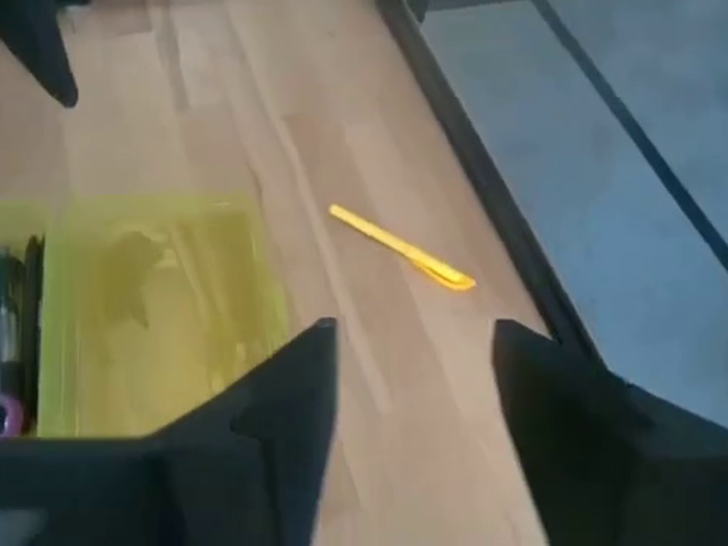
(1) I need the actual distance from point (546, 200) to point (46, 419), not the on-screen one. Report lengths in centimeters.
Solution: Roughly 156.9 centimeters.
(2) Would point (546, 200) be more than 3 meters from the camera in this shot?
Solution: nope
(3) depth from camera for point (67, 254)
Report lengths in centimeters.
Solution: The depth is 37.4 centimeters.
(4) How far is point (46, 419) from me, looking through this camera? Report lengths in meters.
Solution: Roughly 0.319 meters from the viewpoint.
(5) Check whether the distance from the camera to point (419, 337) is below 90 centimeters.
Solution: yep
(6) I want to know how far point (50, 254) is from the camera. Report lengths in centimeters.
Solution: Point (50, 254) sits about 36.8 centimeters away.
